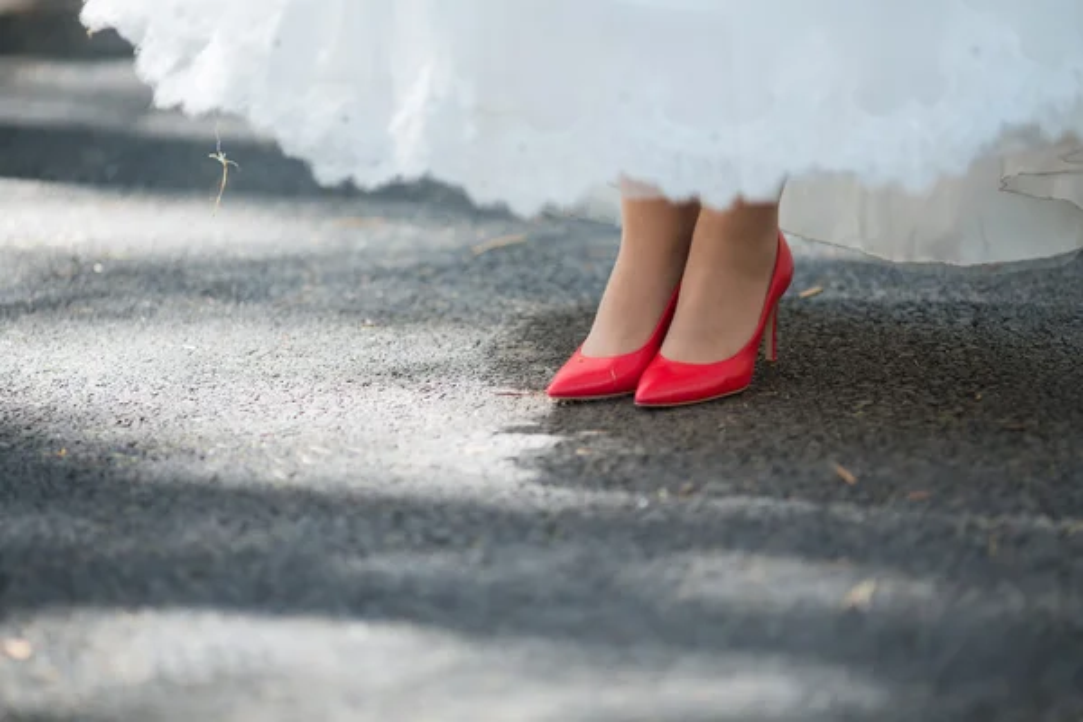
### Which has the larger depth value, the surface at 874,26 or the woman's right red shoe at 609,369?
woman's right red shoe at 609,369

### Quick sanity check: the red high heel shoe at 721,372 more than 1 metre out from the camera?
Yes.

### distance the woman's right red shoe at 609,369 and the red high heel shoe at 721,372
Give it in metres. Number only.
0.13

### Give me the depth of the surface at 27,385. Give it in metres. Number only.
2.21

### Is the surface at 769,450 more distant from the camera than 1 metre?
Yes.

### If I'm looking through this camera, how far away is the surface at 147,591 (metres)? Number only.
1.69

